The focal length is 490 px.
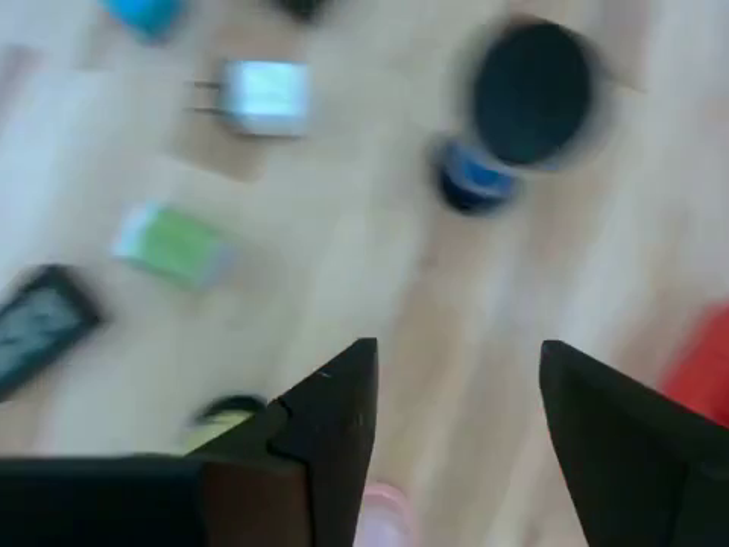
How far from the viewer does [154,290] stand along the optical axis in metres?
0.248

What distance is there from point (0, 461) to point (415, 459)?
0.720ft

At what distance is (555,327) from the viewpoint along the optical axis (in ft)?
0.782

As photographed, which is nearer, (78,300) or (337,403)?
(337,403)

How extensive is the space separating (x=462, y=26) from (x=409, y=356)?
170 millimetres

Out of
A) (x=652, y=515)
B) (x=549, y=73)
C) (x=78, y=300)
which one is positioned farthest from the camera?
(x=78, y=300)

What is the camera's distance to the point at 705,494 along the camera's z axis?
5.1 centimetres

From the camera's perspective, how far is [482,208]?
240 millimetres

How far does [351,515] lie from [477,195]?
0.559ft

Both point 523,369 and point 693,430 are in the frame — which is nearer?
point 693,430

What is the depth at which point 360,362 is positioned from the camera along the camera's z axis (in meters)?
0.092

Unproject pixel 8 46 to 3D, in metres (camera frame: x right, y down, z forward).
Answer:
(-0.172, -0.110, 0.258)

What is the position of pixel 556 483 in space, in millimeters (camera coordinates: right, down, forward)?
(95, 104, 234)

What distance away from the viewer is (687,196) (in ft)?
0.784

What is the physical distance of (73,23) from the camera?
0.843 feet

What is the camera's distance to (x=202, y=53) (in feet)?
0.833

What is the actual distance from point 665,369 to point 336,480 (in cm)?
22.6
